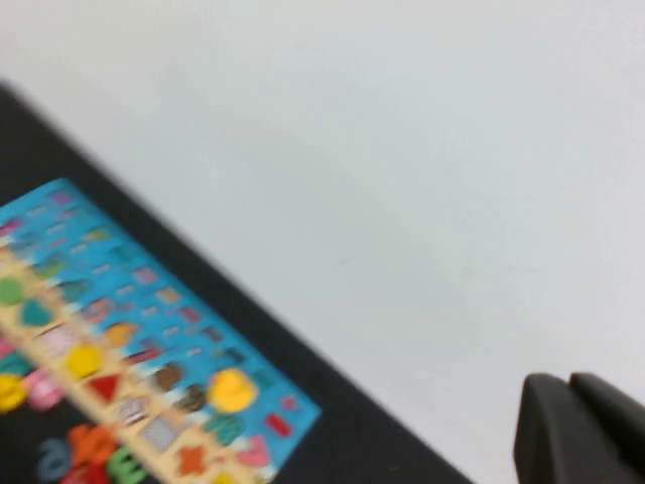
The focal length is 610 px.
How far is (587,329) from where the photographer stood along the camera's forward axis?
595mm

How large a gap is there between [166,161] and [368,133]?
304 millimetres

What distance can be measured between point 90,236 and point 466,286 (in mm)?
447

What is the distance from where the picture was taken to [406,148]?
0.607m

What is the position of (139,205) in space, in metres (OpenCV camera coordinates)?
(-0.229, -0.058, 0.802)

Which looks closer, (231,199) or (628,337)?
(628,337)

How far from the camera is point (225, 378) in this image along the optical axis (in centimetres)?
71.4

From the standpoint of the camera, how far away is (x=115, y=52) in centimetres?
75.2

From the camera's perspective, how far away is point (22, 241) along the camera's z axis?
70.3cm

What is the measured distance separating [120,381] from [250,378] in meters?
0.150

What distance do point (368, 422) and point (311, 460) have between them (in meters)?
0.098

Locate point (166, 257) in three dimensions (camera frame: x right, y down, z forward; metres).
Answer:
(-0.187, 0.011, 0.774)

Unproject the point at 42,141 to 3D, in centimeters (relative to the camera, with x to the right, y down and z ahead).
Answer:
(-35.1, -13.9, 79.3)

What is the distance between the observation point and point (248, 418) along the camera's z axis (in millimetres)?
699

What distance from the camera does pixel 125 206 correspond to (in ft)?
2.594

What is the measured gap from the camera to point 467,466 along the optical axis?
2.527ft

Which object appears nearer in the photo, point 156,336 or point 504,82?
point 504,82

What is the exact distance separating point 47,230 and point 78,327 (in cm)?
13.2

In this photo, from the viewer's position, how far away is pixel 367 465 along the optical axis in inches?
28.78

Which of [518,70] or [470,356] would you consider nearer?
[518,70]

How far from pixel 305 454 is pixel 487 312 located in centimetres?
26.4
